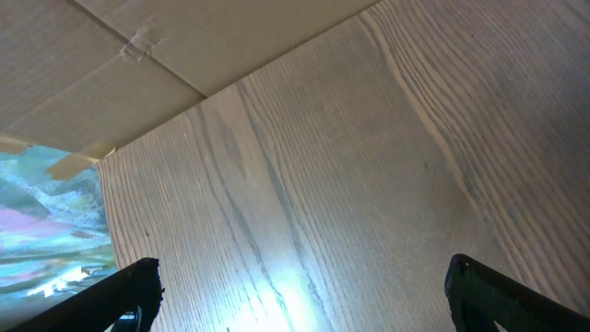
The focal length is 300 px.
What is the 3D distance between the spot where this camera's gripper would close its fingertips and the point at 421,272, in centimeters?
26.6

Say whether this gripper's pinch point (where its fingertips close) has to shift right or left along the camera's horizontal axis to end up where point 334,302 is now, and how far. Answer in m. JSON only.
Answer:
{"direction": "right", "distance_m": 0.042}

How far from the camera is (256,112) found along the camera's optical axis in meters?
0.41

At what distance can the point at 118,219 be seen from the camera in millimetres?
426

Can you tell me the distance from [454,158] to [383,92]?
112mm

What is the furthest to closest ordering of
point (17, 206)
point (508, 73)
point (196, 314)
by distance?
point (17, 206) > point (196, 314) > point (508, 73)

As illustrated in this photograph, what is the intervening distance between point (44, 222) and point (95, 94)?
0.844 feet

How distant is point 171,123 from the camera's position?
1.440 ft

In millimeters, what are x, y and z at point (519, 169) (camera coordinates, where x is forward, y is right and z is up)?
(311, 233, -3)

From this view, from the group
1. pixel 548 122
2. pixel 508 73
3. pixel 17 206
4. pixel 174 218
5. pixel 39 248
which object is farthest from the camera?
pixel 39 248

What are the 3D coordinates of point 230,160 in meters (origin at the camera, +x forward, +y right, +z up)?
(0.400, -0.089, 0.009)

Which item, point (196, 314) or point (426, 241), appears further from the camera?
point (196, 314)

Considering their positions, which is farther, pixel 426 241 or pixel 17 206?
pixel 17 206

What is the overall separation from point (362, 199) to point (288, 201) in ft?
0.29

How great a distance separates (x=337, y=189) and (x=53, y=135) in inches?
14.32

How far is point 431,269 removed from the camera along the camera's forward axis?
1.022ft

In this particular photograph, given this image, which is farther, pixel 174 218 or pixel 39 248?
pixel 39 248

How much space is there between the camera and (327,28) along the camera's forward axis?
404 millimetres

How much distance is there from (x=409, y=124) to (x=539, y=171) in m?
0.14

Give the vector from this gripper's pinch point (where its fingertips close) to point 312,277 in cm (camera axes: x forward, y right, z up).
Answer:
(24.5, 1.8, -9.2)

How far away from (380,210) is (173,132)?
1.004 feet

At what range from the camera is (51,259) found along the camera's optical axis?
483mm

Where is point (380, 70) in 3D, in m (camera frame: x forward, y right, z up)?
(0.374, 0.104, 0.121)

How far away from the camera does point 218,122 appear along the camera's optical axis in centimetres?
41.8

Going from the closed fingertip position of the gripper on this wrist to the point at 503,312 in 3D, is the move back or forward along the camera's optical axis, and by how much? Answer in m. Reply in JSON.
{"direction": "back", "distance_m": 0.026}

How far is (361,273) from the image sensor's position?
0.33m

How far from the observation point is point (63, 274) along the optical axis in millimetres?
499
